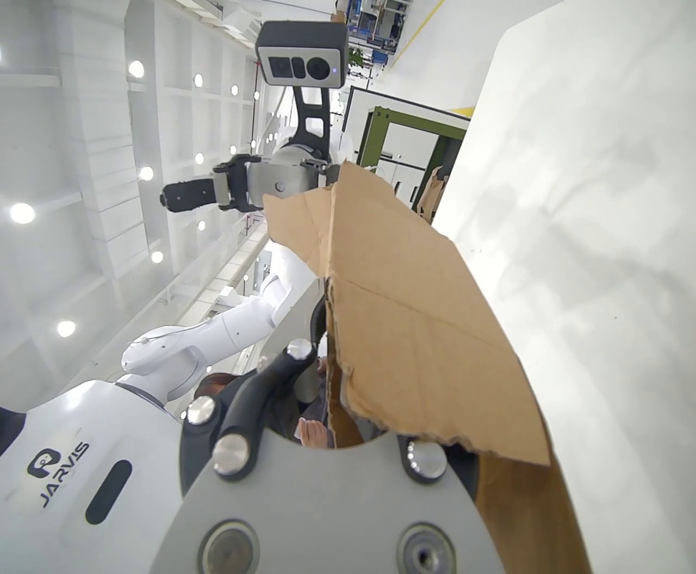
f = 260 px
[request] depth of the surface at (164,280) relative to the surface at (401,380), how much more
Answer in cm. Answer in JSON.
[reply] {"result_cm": 485.1}
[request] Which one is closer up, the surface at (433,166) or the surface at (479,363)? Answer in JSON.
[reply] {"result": "surface at (479,363)"}
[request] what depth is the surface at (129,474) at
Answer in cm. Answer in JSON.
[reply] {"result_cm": 28.1}
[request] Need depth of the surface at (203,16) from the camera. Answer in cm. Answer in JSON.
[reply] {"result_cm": 396.1}
